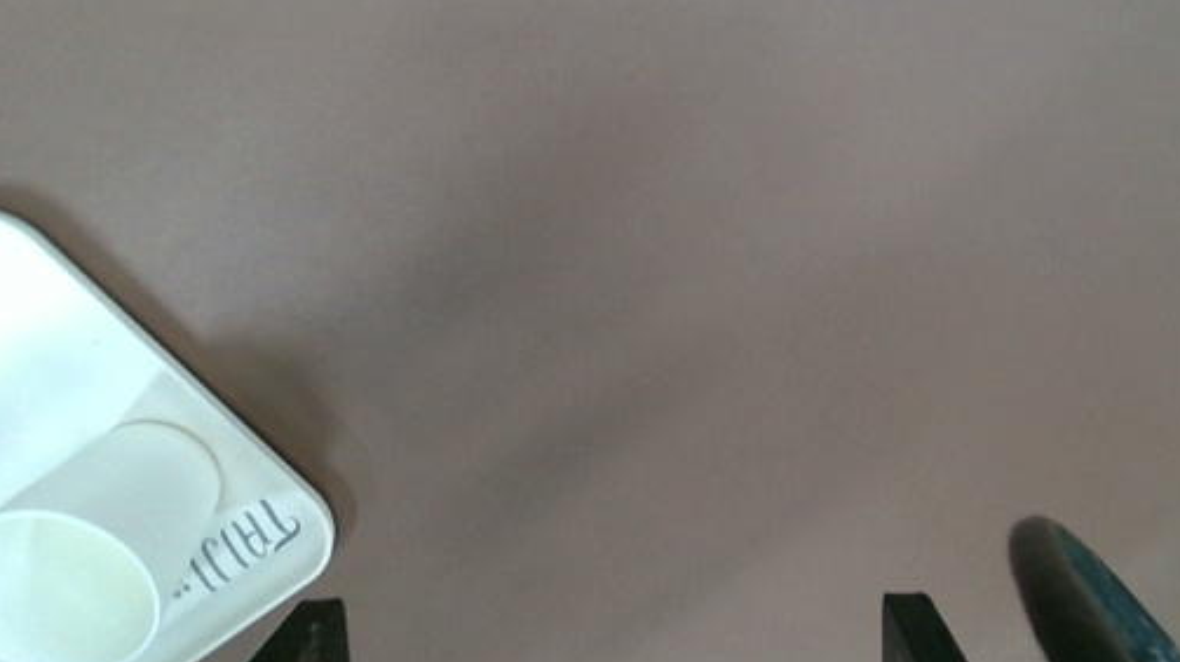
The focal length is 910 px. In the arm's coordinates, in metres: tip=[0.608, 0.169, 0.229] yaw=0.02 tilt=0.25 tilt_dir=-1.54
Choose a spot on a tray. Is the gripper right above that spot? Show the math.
Tray: pixel (10, 393)
Going straight down, the gripper lands at: (640, 226)
Offset right in the picture ~ -0.274 m
Offset up in the picture ~ -0.070 m
Picture right, in the arm's axes = (cos(yaw), sin(yaw)) = (cos(0.02), sin(0.02)) = (1.000, 0.020)
Picture up, in the arm's axes = (-sin(yaw), cos(yaw)) = (-0.020, 1.000)
Move = offset right * picture right + offset up * picture up = -0.274 * (1.000, 0.020) + (-0.070) * (-0.020, 1.000) = (-0.273, -0.075) m
Goal = tip + move = (0.608, 0.169) + (-0.273, -0.075) = (0.335, 0.094) m
Length of the move = sqrt((-0.273)**2 + (-0.075)**2) = 0.283 m
Lined up (within 0.02 m)? 0.283 >= 0.02, so no
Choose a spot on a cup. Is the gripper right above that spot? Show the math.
Cup: pixel (45, 583)
Going straight down, the gripper lands at: (640, 226)
Offset right in the picture ~ -0.242 m
Offset up in the picture ~ -0.129 m
Picture right, in the arm's axes = (cos(yaw), sin(yaw)) = (cos(0.02), sin(0.02)) = (1.000, 0.020)
Picture up, in the arm's axes = (-sin(yaw), cos(yaw)) = (-0.020, 1.000)
Move = offset right * picture right + offset up * picture up = -0.242 * (1.000, 0.020) + (-0.129) * (-0.020, 1.000) = (-0.239, -0.134) m
Goal = tip + move = (0.608, 0.169) + (-0.239, -0.134) = (0.369, 0.035) m
Length of the move = sqrt((-0.239)**2 + (-0.134)**2) = 0.274 m
Lined up (within 0.02 m)? 0.274 >= 0.02, so no
